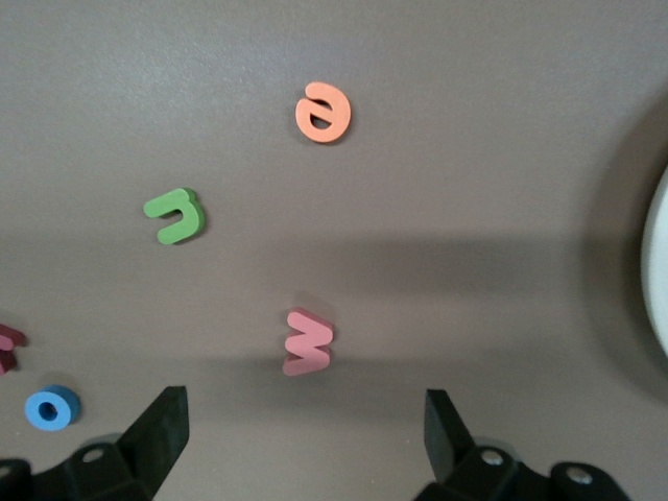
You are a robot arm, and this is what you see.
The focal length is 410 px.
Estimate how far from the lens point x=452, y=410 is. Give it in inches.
5 inches
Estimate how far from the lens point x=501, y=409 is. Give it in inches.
9 inches
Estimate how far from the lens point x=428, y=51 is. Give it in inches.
7 inches
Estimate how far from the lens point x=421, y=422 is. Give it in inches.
9 inches
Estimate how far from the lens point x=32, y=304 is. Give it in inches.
8 inches
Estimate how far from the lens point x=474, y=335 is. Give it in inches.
8 inches
